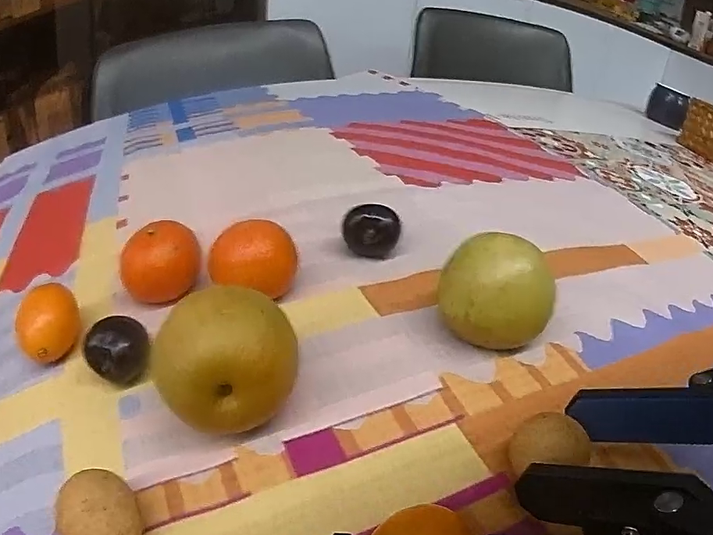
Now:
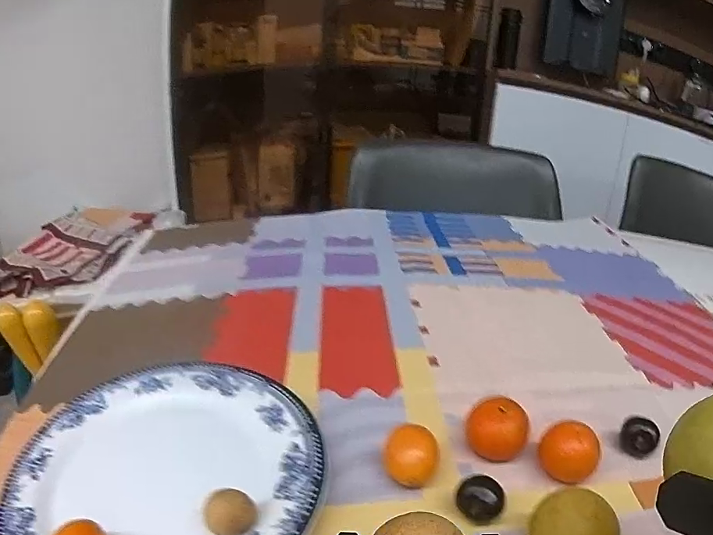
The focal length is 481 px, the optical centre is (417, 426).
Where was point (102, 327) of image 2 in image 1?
out of view
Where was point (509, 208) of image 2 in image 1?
[270, 78]
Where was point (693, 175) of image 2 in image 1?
[489, 19]
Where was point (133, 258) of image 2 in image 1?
out of view
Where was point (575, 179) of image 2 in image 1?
[359, 49]
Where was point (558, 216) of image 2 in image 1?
[329, 76]
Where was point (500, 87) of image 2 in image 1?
out of view
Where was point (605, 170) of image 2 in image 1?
[396, 37]
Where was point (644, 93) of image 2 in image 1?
out of view
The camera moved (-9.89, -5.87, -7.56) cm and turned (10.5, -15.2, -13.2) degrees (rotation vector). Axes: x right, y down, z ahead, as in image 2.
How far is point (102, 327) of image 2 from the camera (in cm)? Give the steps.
Match in image 1: out of view, so can't triangulate
Depth ~ 39.1 cm
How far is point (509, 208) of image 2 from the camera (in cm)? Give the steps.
Match in image 1: (270, 78)
Lens distortion: too large to triangulate
Depth ~ 73.3 cm
